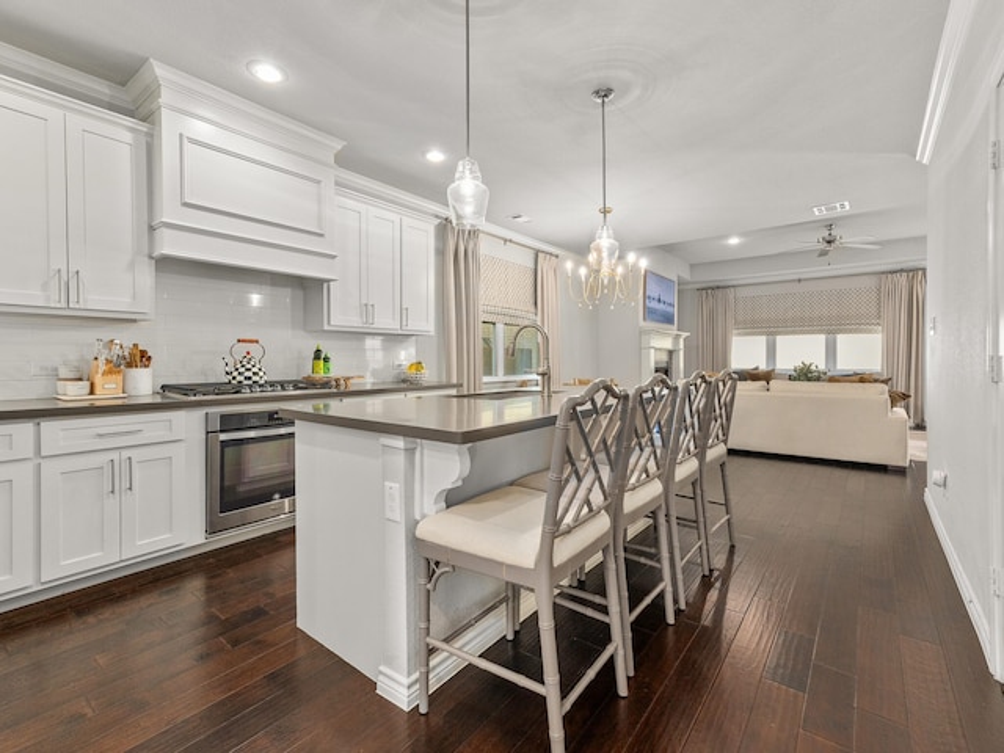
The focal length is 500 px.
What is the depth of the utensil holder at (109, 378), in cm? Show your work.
Edges: (106, 359), (106, 396)
Real size ≈ 19.9 cm
Size in pixels = 396 - 359 = 37 px
Depth = focal length · real size / size in pixels = 500 · 19.9 / 37 = 268.9 cm
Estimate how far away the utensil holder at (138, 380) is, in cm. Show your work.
Edges: (123, 381), (153, 381)
Real size ≈ 17.5 cm
Size in pixels = 153 - 123 = 30 px
Depth = focal length · real size / size in pixels = 500 · 17.5 / 30 = 291.7 cm
